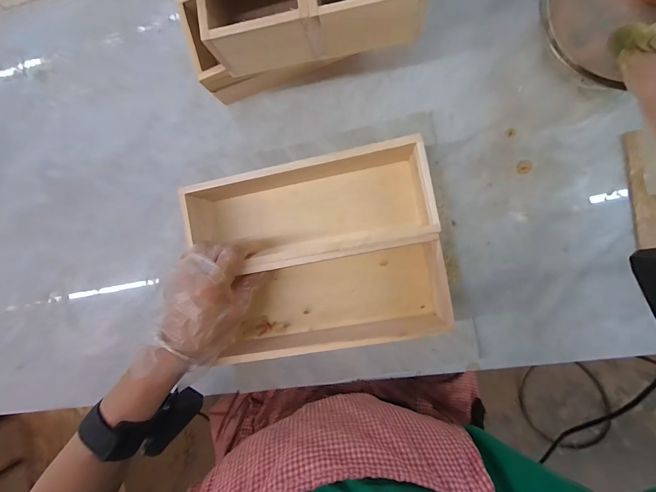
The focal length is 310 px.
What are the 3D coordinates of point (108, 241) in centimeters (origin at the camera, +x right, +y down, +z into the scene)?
(-31.3, -0.7, 43.5)

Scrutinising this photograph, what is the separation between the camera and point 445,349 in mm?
358

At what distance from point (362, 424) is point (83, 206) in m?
0.47

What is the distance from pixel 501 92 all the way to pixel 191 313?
419 mm

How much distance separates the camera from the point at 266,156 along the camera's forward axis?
39.6cm

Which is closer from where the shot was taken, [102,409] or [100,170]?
[102,409]

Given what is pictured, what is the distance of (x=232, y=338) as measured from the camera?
0.39 meters

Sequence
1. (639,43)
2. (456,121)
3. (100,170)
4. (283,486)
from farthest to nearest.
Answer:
(100,170), (456,121), (639,43), (283,486)

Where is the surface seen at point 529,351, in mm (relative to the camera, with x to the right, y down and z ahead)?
(235, 123, 356)

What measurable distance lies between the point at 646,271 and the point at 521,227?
12.6 centimetres

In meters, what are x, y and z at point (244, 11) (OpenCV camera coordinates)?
(-0.088, -0.248, 0.322)

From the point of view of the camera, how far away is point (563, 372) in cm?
102.4

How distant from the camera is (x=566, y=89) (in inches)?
13.76

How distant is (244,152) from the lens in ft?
1.32

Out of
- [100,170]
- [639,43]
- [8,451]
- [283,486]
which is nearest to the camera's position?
[283,486]

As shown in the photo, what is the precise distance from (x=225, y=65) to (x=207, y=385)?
39.2 centimetres

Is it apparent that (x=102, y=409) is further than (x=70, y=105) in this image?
No

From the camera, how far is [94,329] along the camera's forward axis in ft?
1.44

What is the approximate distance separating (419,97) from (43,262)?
57.0 centimetres

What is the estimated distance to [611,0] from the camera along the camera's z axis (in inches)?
12.30

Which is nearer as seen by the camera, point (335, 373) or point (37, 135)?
point (335, 373)

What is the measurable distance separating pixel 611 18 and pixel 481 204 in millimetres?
218

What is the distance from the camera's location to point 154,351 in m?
0.28
